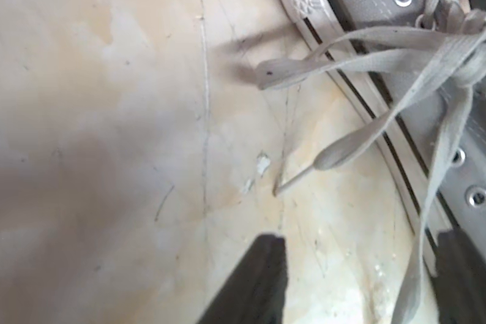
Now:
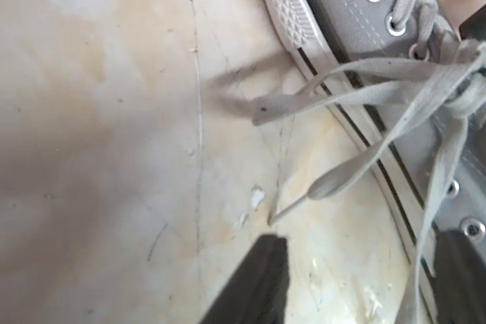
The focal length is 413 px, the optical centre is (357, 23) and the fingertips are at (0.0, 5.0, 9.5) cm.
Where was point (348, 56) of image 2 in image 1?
[354, 25]
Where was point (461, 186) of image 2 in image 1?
[466, 155]
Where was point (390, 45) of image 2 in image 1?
[397, 15]
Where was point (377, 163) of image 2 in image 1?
[383, 135]
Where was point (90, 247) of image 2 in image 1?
[98, 203]
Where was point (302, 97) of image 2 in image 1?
[308, 62]
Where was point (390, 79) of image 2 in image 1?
[396, 47]
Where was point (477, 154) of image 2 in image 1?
[482, 123]
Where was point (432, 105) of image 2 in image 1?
[440, 77]
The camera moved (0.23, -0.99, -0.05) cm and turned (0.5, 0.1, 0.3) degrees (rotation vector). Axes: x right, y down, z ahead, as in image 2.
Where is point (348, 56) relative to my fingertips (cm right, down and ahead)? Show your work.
Same point in image 1: (354, 25)
Lens distortion: small, but non-square pixels can throw off triangulation
Depth by eye: about 16.5 cm
Right of the camera = (x - centre x) * depth / focal length = (348 - 357) * 16.5 / 413 = -0.4 cm
Down from the camera = (y - centre y) * depth / focal length = (56 - 23) * 16.5 / 413 = 1.3 cm
From the fingertips = (right, down, depth) - fingertips = (-0.4, 1.3, 16.5) - (0.0, 5.0, 9.5) = (-0.4, -3.7, 7.0) cm
Would closing now pinch that exact spot? no
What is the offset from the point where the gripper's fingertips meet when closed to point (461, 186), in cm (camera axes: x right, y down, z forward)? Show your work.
Same point in image 1: (466, 155)
Lens distortion: small, but non-square pixels can throw off triangulation
Depth by eye: about 15.7 cm
Right of the camera: about 3.9 cm
Down from the camera: about 5.8 cm
From the fingertips = (right, down, depth) - fingertips = (3.9, 5.8, 15.7) - (0.0, 5.0, 9.5) = (3.9, 0.8, 6.2) cm
Would closing now pinch that exact spot? no
